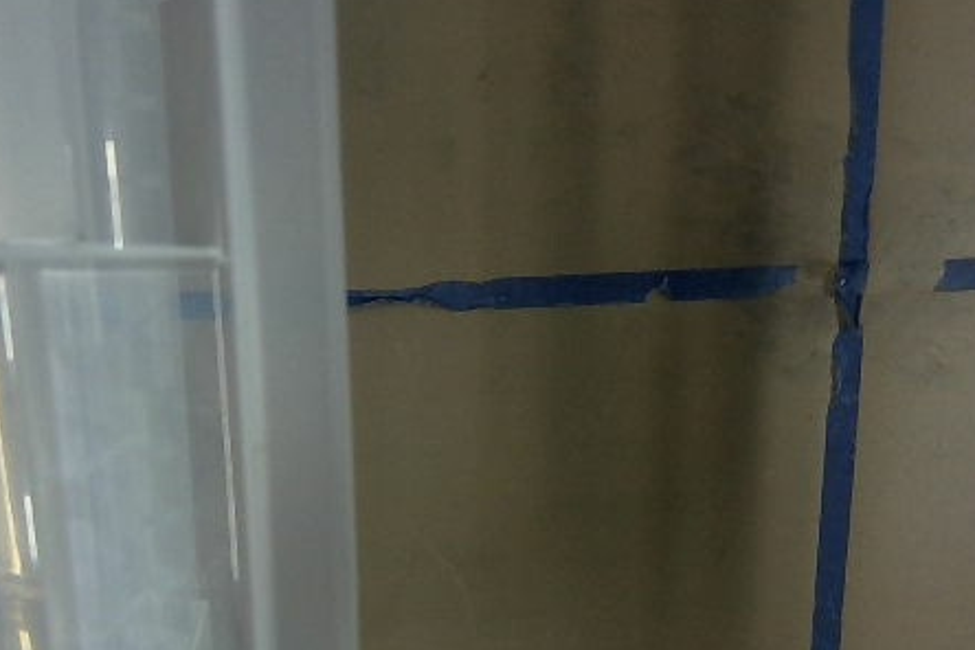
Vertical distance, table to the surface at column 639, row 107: 0 cm.
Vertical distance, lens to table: 32 cm.
